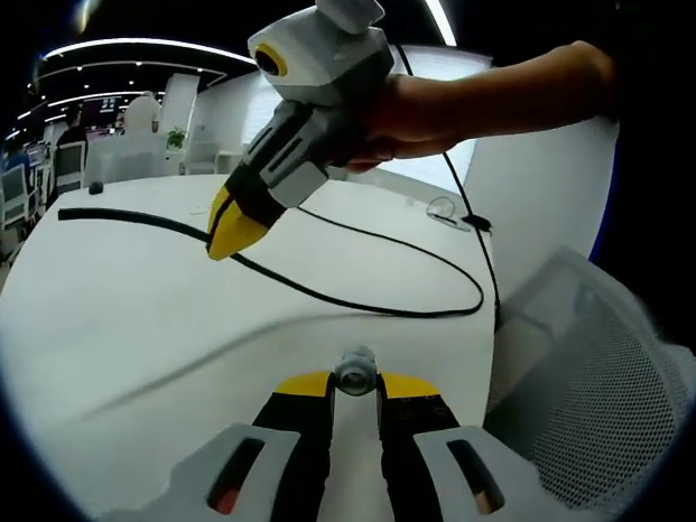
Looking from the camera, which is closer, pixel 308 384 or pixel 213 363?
pixel 308 384

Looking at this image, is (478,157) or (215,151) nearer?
(478,157)

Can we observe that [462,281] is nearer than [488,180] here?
Yes

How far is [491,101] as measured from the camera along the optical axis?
11.3 centimetres

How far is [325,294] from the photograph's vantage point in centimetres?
29.6

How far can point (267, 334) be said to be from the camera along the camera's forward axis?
20.5cm

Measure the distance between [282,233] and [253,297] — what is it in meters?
0.225

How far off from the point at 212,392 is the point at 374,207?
960mm

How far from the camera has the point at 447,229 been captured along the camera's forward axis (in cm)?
104.2

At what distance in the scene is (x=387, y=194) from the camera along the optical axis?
5.788 feet

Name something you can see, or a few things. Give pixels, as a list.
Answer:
- cable [360, 306]

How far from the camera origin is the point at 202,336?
0.573 ft

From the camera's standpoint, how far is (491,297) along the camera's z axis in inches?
16.44

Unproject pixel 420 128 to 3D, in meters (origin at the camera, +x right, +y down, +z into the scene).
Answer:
(0.044, -0.083, 0.126)

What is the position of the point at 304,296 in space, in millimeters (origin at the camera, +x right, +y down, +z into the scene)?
(-52, 42, 279)

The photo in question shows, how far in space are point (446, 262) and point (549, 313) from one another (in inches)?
12.35

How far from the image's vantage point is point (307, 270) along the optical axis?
339 millimetres

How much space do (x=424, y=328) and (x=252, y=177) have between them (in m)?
0.247
